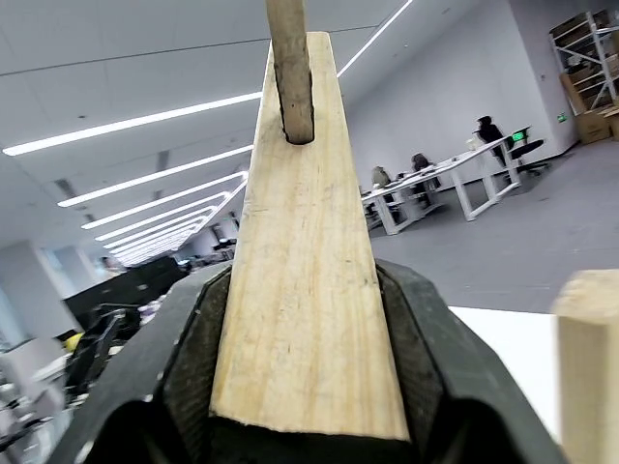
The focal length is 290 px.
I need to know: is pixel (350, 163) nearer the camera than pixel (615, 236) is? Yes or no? Yes.
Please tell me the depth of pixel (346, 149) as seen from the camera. Depth: 109 millimeters.
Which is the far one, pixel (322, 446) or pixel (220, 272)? That would be pixel (220, 272).
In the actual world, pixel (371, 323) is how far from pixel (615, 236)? Roughly 2520 millimeters in a straight line.
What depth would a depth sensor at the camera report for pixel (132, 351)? It's roughly 58 millimeters from the lens.
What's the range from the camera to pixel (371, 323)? Its depth is about 71 millimeters.
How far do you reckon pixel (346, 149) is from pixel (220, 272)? Somewhere around 64 millimeters.
